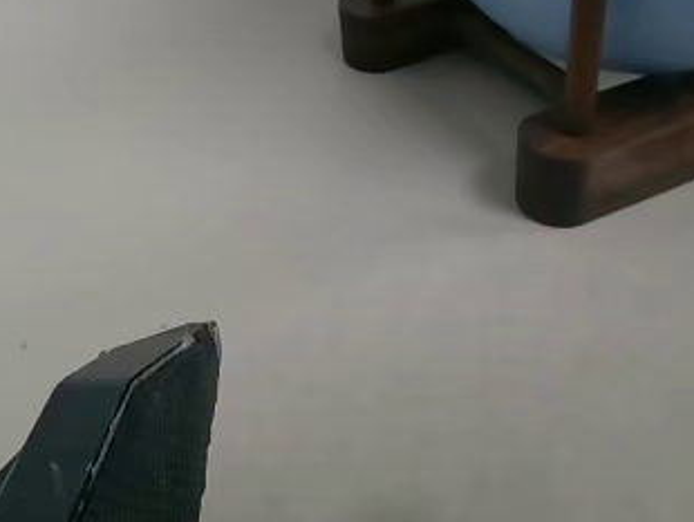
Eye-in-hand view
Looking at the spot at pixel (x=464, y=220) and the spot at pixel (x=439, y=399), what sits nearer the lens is the spot at pixel (x=439, y=399).
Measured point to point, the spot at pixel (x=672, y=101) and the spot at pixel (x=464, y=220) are 0.060 m apart.
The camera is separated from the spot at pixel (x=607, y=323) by 0.182 m.
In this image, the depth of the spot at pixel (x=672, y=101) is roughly 0.216 m.
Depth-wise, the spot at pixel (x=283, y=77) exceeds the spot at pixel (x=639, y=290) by 0.085 m.
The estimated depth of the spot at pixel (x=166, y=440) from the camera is 0.084 m.
